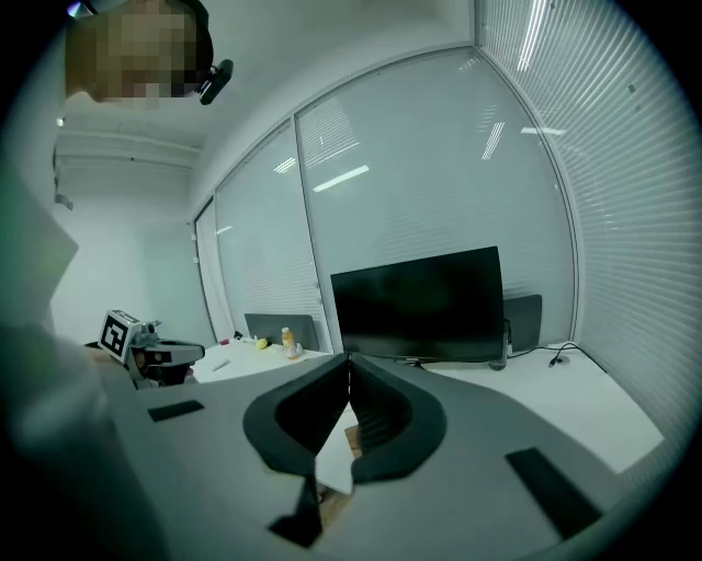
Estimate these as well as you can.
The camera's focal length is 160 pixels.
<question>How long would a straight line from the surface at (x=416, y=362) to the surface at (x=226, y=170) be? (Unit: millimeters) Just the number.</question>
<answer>2169</answer>
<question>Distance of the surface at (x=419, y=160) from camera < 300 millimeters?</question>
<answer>No.</answer>
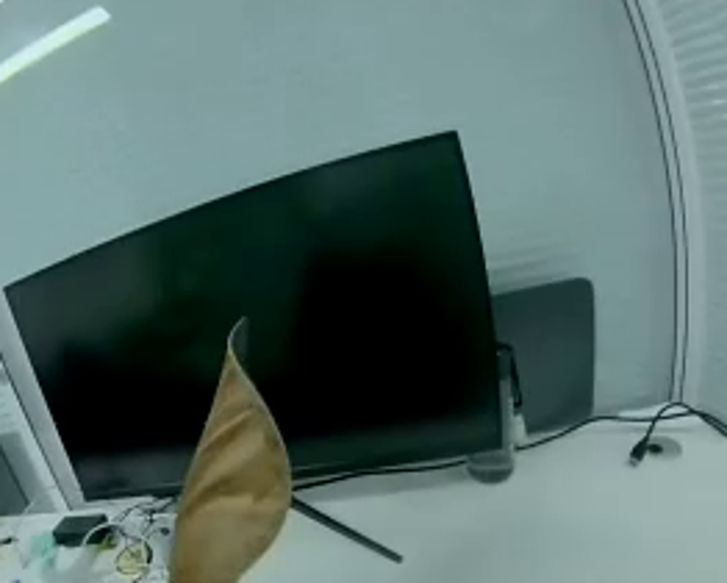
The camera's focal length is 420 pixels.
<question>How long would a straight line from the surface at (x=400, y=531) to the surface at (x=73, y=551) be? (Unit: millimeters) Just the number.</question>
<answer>508</answer>
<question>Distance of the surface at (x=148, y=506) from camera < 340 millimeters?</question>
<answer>No.</answer>
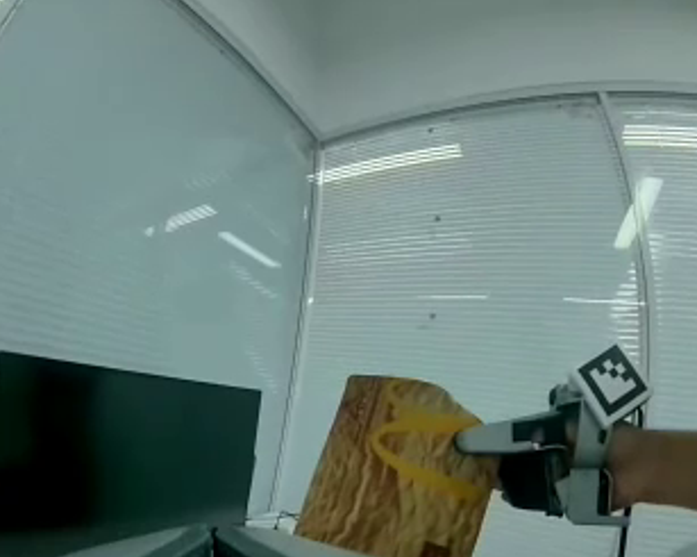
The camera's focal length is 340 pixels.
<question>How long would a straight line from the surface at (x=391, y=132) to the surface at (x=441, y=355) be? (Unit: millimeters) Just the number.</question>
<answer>940</answer>
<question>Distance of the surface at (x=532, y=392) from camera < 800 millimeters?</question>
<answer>No.</answer>
